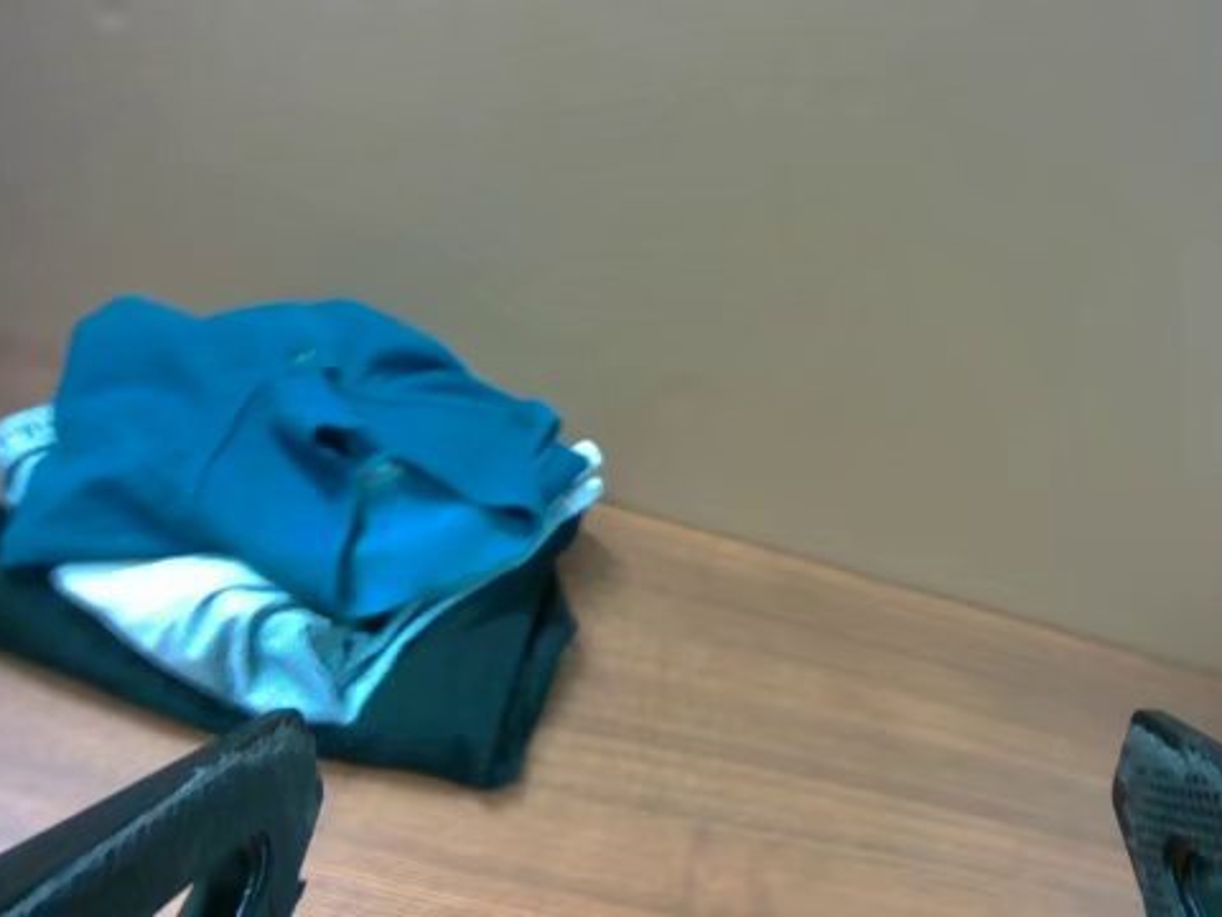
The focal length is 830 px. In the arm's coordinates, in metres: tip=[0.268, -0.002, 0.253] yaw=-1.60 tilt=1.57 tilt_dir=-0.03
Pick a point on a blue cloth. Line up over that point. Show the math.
Blue cloth: at (283, 436)
Spot straight below the gripper: below the image
Error right in the image ~ -0.177 m
Error up in the image ~ 0.308 m
Image right, in the arm's axes = (cos(yaw), sin(yaw)) = (cos(-1.60), sin(-1.60)) = (-0.029, -1.000)
Image up, in the arm's axes = (-sin(yaw), cos(yaw)) = (1.000, -0.029)
Move = error right * image right + error up * image up = -0.177 * (-0.029, -1.000) + 0.308 * (1.000, -0.029) = (0.313, 0.168) m
Goal = tip + move = (0.268, -0.002) + (0.313, 0.168) = (0.581, 0.166) m
Length of the move = sqrt(0.313**2 + 0.168**2) = 0.355 m
Lined up before moving (within 0.02 m)? 0.355 >= 0.02, so no
